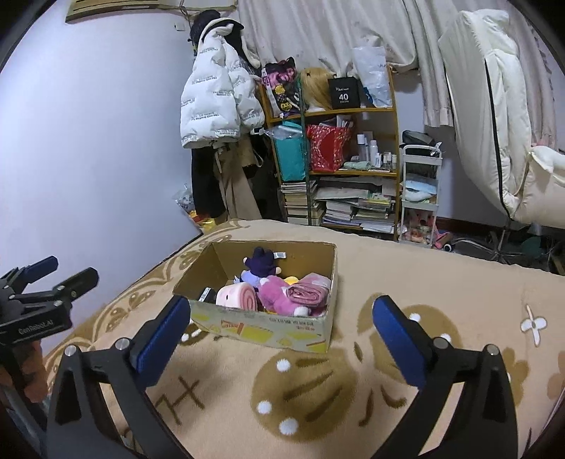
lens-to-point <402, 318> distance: 81mm
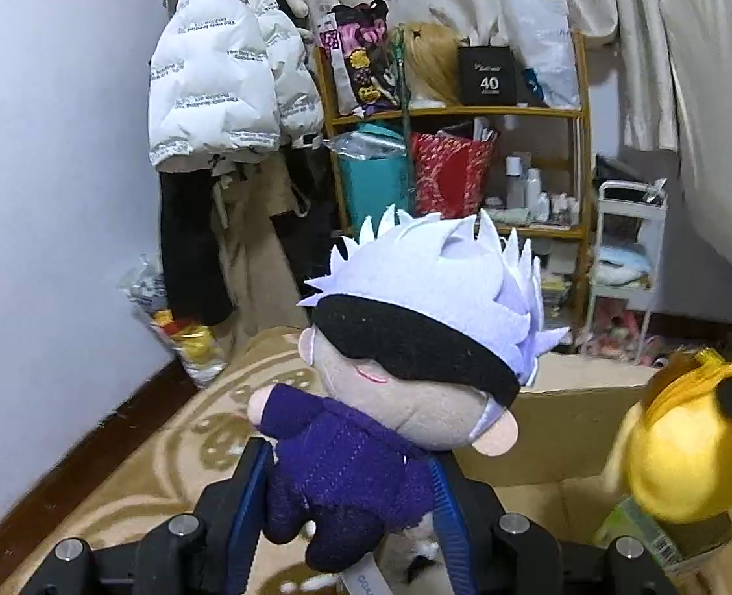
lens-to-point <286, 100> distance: 886mm
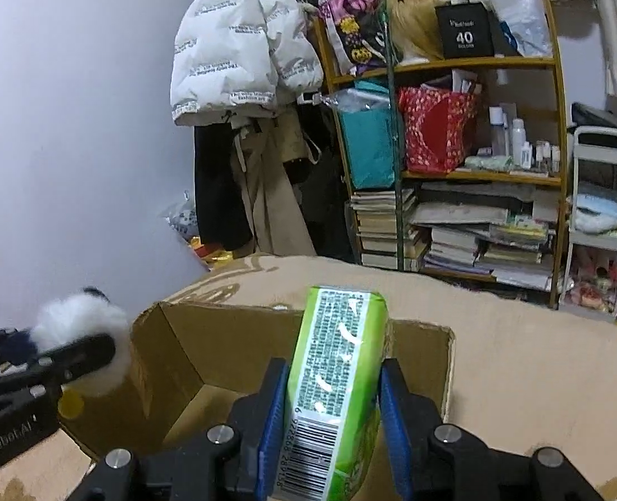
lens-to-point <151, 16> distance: 1080mm
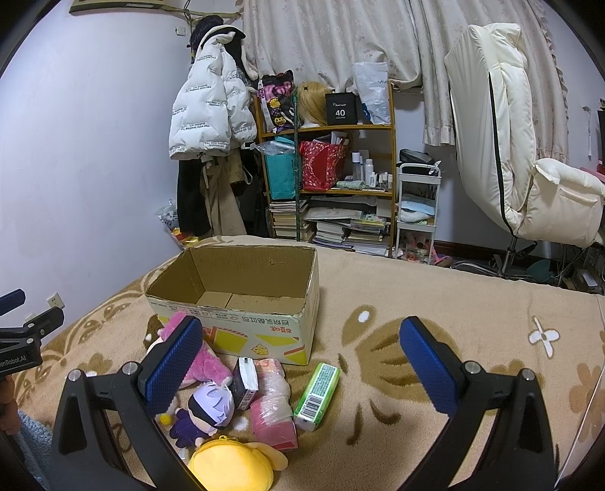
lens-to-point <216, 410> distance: 206mm
